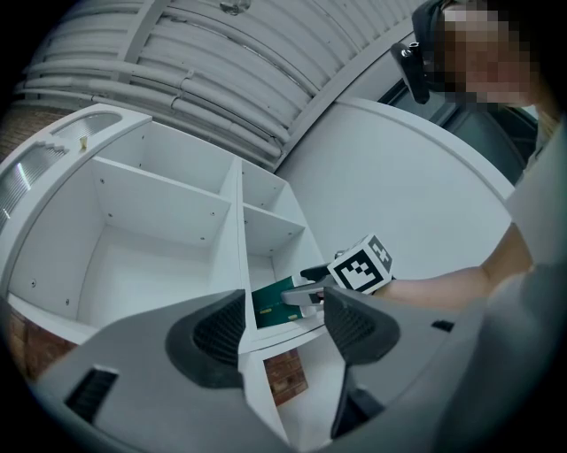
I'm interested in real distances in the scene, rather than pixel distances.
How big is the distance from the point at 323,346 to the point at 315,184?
1027 mm

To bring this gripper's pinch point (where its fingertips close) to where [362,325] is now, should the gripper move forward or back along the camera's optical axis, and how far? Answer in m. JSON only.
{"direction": "back", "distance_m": 0.060}

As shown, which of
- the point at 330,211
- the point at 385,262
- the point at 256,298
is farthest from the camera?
the point at 330,211

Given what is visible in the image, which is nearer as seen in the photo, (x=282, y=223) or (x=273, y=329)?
(x=273, y=329)

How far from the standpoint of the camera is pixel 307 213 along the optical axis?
1.04 meters

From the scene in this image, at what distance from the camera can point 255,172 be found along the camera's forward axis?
61.6 cm

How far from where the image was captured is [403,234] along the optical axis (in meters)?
0.53

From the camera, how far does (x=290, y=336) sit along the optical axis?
8.30 inches

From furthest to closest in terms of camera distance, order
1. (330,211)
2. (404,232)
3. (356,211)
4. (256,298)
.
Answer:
(330,211) → (356,211) → (404,232) → (256,298)

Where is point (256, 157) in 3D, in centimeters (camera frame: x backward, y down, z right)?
(-121.2, -69.0, -27.9)

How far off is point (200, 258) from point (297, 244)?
366mm

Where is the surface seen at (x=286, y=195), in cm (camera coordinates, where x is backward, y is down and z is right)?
(-68.1, -17.1, 0.9)

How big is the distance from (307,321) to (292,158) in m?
1.47

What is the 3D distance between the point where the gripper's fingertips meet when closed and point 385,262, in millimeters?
144

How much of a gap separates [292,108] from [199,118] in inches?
36.13

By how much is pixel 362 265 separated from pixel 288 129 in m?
1.53

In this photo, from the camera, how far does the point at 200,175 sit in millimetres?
543

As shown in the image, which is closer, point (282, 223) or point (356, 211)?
point (282, 223)

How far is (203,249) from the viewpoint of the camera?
1.458 feet

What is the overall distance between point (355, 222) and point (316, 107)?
3.759 feet

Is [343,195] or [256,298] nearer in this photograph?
[256,298]

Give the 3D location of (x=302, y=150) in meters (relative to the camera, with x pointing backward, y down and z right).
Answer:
(-1.270, -0.803, 0.183)

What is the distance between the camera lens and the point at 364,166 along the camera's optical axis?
0.75m

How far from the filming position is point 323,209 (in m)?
0.93

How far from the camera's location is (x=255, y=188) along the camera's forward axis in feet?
2.25

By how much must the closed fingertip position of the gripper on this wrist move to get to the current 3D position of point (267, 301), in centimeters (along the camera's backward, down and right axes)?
(-17.3, 11.6, -4.7)

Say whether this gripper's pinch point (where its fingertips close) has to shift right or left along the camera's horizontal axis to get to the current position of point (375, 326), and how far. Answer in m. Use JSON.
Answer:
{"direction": "right", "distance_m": 0.031}
